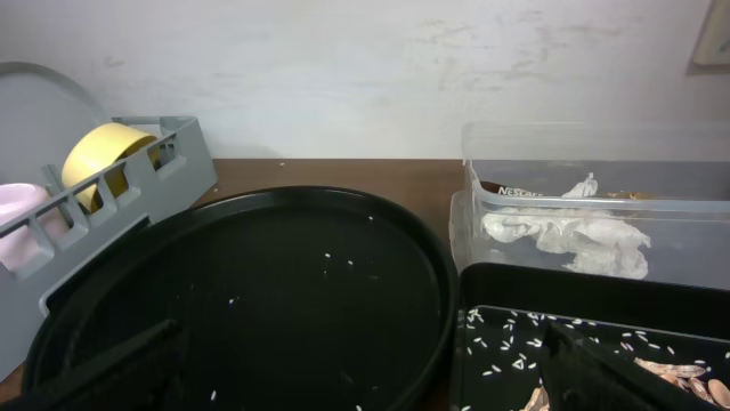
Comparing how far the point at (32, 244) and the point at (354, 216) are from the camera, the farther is the point at (354, 216).
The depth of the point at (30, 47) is 24.8 in.
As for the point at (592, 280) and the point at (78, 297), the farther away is the point at (78, 297).
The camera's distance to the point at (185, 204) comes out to 20.2 in.
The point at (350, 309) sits 12.9 in from the camera.
